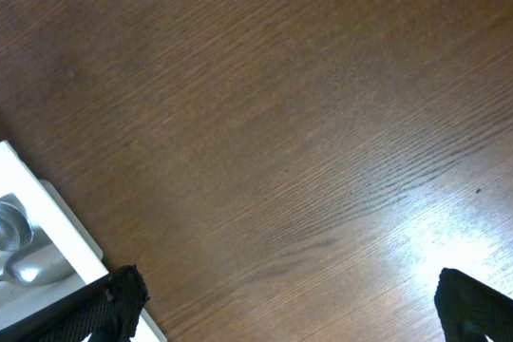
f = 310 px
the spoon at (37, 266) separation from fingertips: 0.258 m
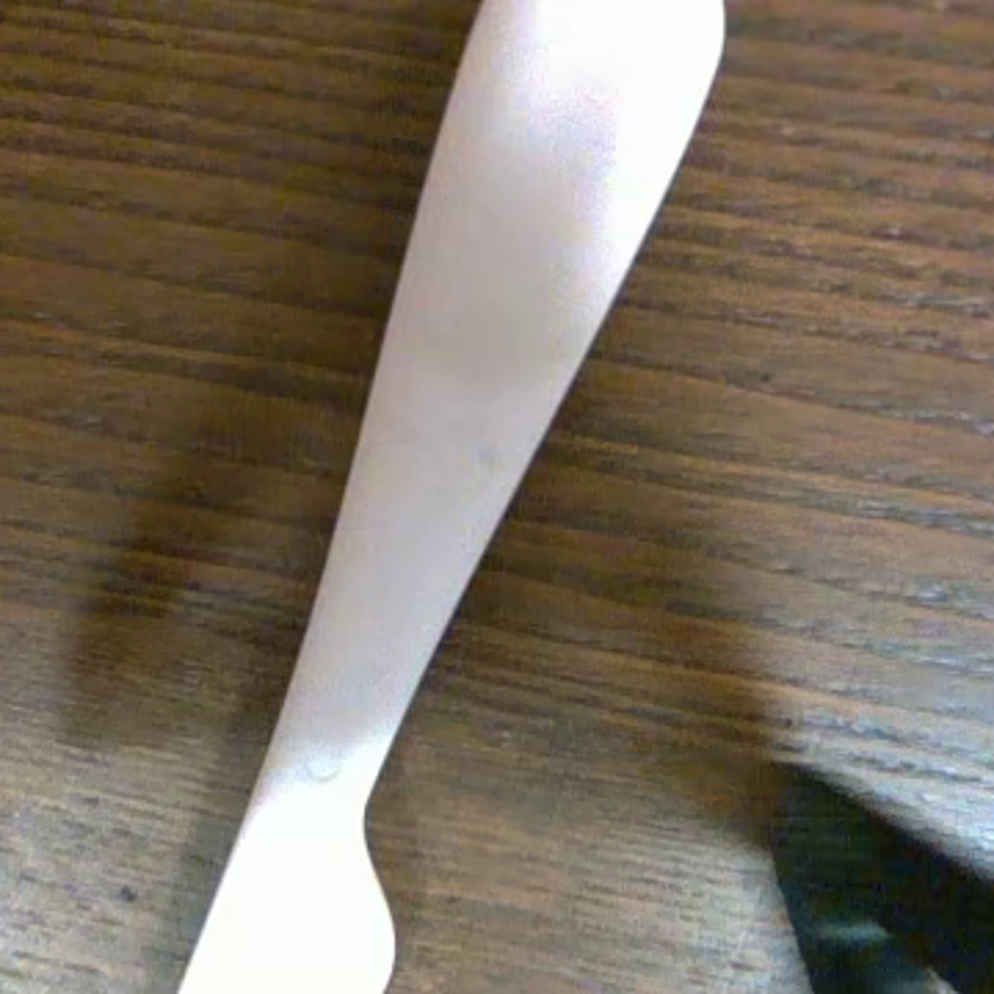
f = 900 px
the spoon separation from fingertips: 0.076 m
